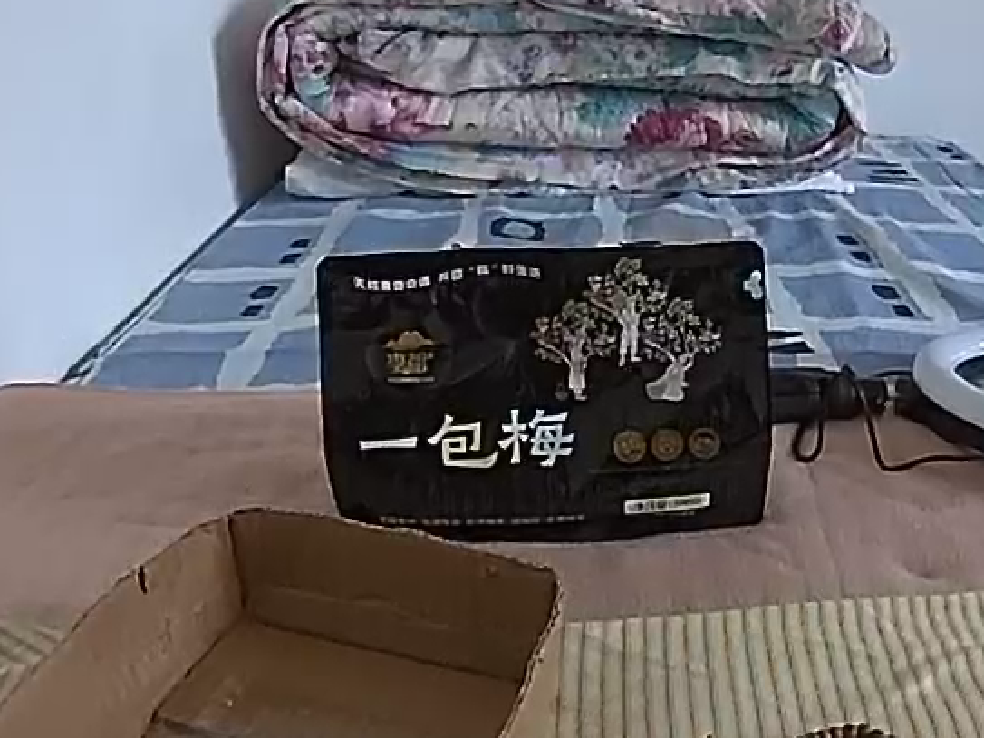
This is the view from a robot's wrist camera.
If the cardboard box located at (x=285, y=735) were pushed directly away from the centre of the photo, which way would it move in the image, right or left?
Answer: left
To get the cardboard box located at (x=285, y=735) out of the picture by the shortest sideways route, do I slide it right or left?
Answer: left
